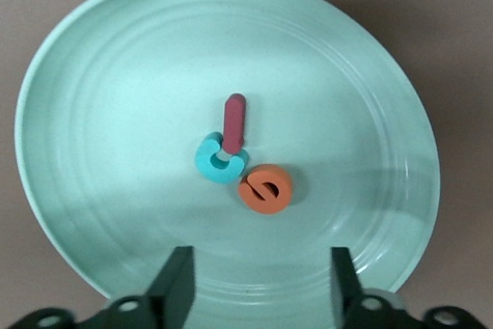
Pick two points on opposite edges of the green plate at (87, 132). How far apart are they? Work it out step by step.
Actual size ≈ 19.3 cm
Opposite edges: (33, 58), (423, 253)
Size in the image = √((423 - 33)² + (253 - 58)²) = 436 px
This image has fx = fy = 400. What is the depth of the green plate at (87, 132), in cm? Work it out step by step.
Depth = focal length × actual size / size in the image = 400 × 19.3 / 436 = 17.7 cm
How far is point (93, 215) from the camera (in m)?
0.21
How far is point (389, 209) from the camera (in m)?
0.19
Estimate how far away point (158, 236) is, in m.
0.22
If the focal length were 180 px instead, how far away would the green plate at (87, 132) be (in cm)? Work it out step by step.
Depth = focal length × actual size / size in the image = 180 × 19.3 / 436 = 8.0 cm
